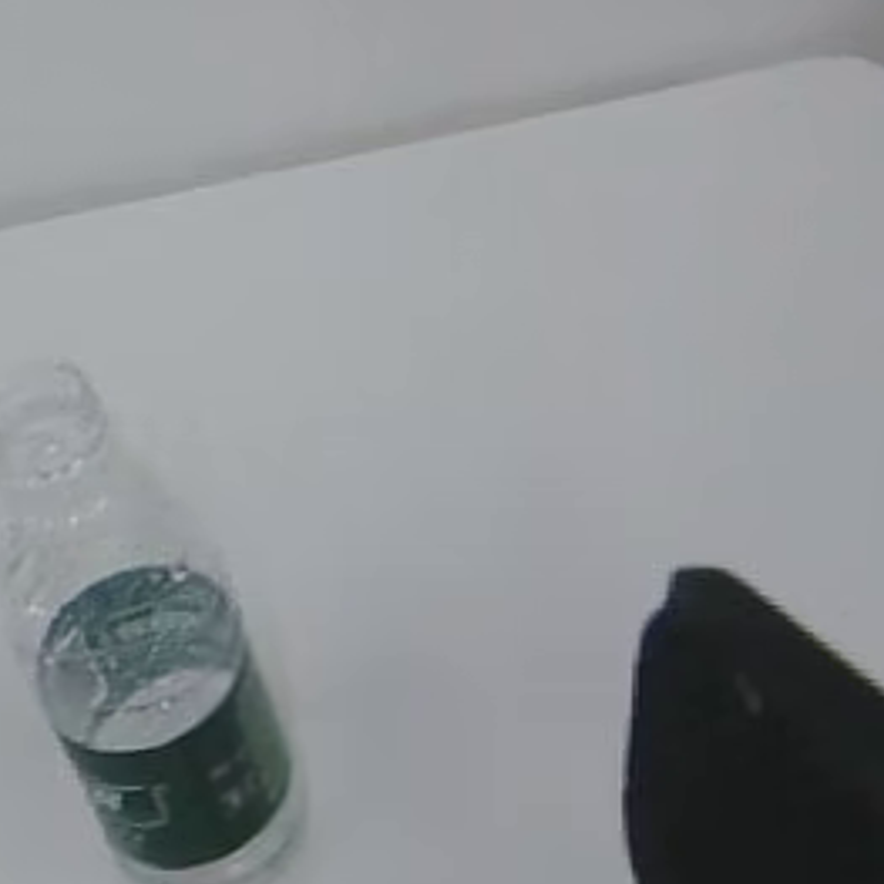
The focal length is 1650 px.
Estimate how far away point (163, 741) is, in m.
0.421
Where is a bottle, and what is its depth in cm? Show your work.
Pixel: (132, 640)
Endpoints: (33, 677), (229, 589)
Span in the image = √((229 − 33)² + (677 − 589)²) = 215 px
True span ≈ 5.4 cm
Depth = focal length × true span ÷ span in the image = 1650 × 5.4 ÷ 215 = 41.4 cm
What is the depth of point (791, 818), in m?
0.096
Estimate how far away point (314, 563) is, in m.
0.552
